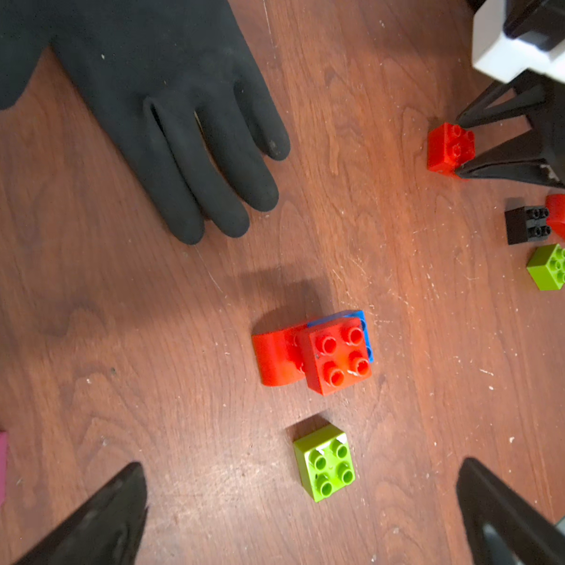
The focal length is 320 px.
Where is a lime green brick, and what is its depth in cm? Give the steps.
Position in the image: (322, 450)
Endpoints: (299, 469), (350, 456)
Span in pixels = sqrt((350 - 299)^2 + (469 - 456)^2) = 53 px
Physical span ≈ 3.4 cm
Depth = focal length * physical span / span in pixels = 320 * 3.4 / 53 = 20.5 cm
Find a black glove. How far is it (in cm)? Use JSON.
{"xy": [156, 60], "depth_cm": 17.2}
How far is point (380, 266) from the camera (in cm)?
25.4
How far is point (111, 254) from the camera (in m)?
0.177
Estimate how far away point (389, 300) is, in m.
0.257
